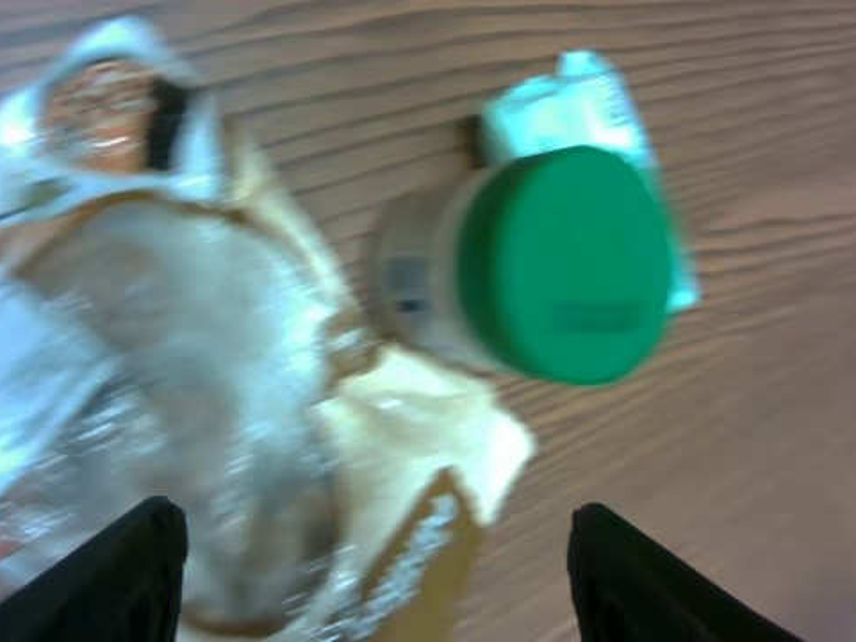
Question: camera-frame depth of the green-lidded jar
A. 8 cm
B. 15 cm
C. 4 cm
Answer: B. 15 cm

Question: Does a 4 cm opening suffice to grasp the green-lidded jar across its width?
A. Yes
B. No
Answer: B. No

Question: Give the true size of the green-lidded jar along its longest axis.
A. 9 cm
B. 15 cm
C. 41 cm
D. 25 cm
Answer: A. 9 cm

